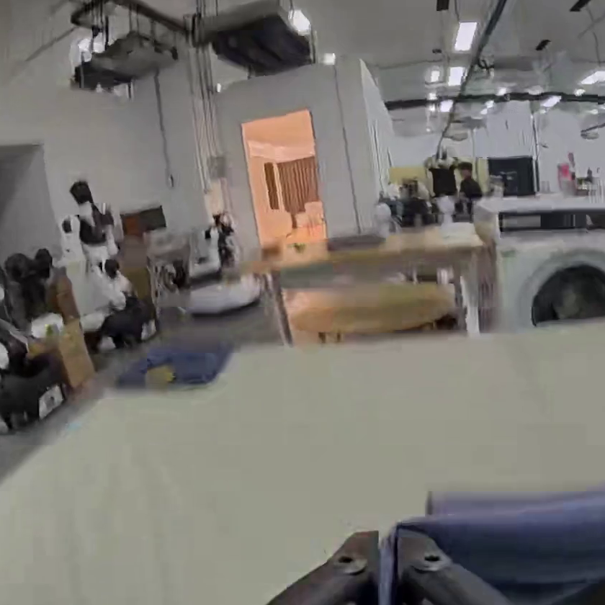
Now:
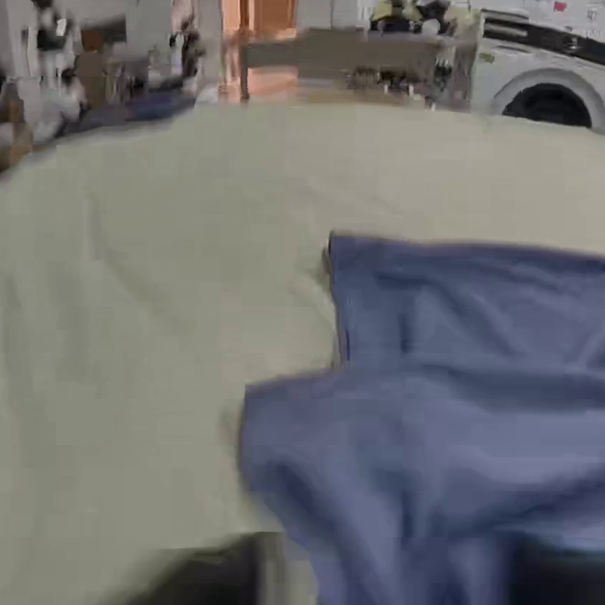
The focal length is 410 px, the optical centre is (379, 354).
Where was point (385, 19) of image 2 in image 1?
[403, 204]
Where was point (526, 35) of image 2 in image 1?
[541, 220]
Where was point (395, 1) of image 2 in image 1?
[409, 183]
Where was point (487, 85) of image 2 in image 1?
[514, 281]
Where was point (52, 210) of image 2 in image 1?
[117, 534]
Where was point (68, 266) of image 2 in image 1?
out of view
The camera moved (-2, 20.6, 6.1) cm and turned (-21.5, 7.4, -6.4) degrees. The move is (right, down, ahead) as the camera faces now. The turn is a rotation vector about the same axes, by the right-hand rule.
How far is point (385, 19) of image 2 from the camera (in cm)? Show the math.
Same point in image 1: (403, 204)
Lens distortion: too large to triangulate
Depth: about 201.6 cm
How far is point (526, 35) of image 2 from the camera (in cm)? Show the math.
Same point in image 1: (541, 220)
Lens distortion: too large to triangulate
Depth: about 100.3 cm
